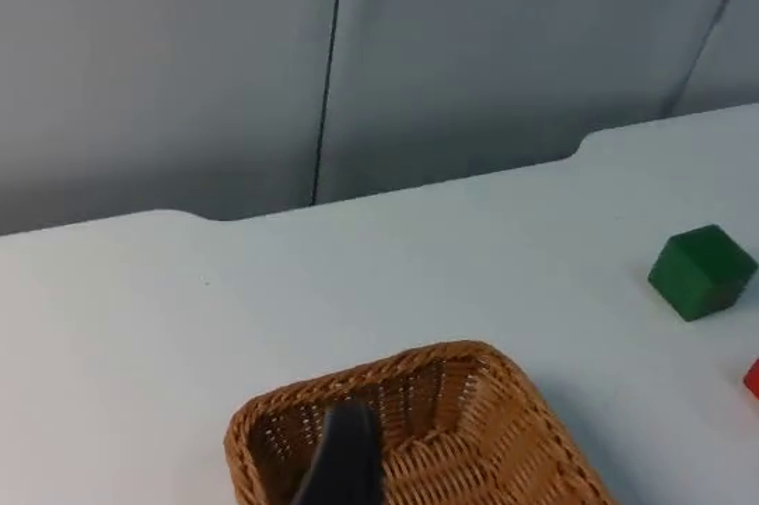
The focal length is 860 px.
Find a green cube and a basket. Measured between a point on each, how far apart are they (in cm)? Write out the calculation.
Green cube: at (700, 272), depth: about 66.1 cm
Basket: at (481, 460), depth: about 56.5 cm
Difference across the image: about 22.0 cm
Depth difference = 66.1 - 56.5 = 9.6 cm
Distance = sqrt(difference across the image^2 + depth difference^2) = sqrt(22.0^2 + 9.6^2) = 24.0 cm
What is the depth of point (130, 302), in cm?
65.3
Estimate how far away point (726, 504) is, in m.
0.57
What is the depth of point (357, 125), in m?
0.79
